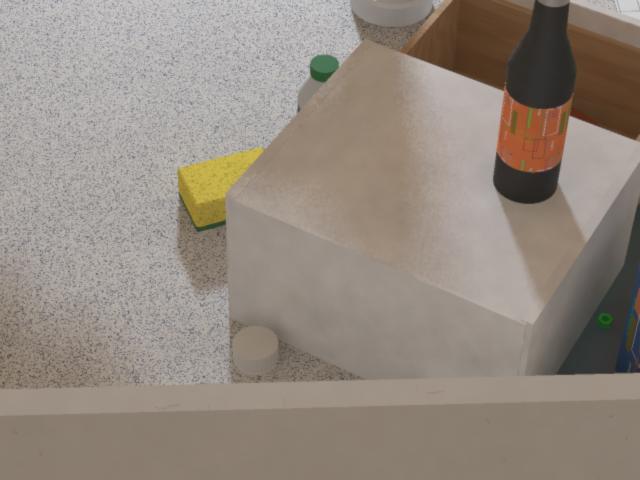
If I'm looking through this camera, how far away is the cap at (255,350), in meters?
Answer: 1.57 meters
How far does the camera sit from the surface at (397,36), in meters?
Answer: 1.94 meters
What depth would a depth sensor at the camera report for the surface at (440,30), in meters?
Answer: 1.79 meters
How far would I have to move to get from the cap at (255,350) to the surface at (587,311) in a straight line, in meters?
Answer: 0.33 meters
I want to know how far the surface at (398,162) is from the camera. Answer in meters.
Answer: 1.54 meters
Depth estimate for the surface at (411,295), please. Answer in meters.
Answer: 1.46 meters
